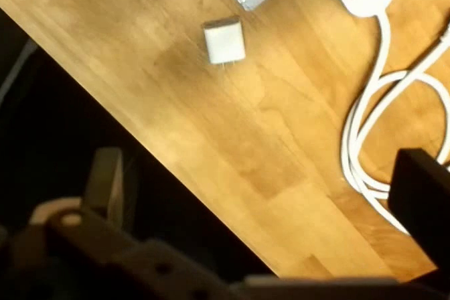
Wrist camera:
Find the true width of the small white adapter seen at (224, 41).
approx. 4.2 cm
